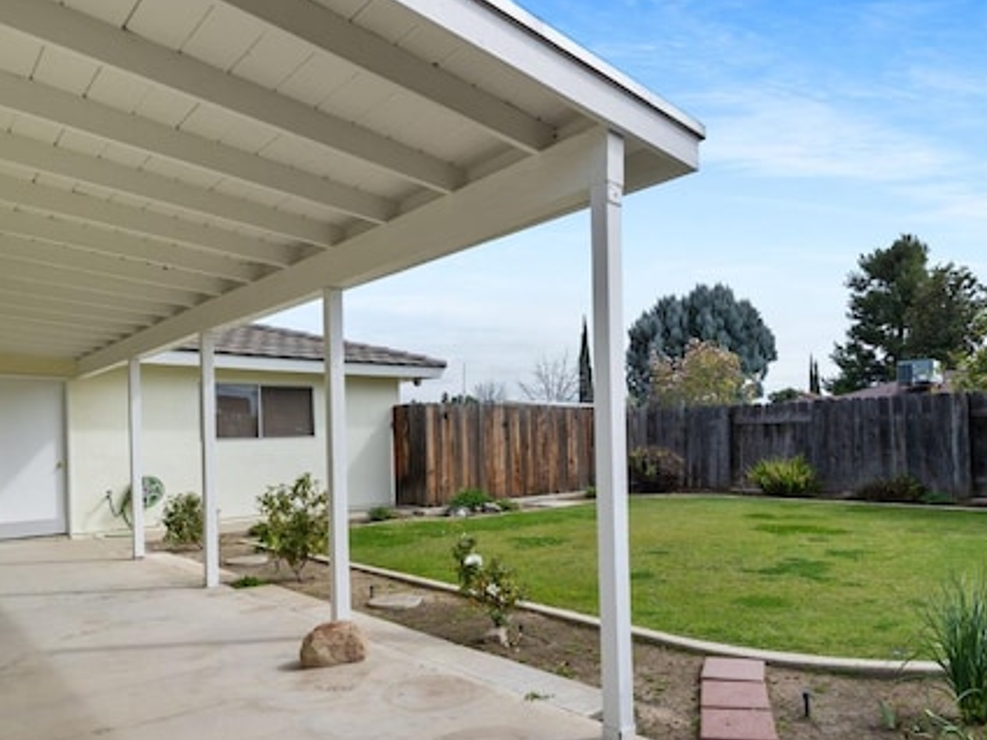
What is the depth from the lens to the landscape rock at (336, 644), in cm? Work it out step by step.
Edges: (299, 646), (366, 646)
Physical size parallel to the image plane ≈ 39.4 cm
Size in the image = 366 - 299 = 67 px
Focal length ≈ 730 px
Depth = focal length × physical size / size in the image = 730 × 39.4 / 67 = 429.3 cm
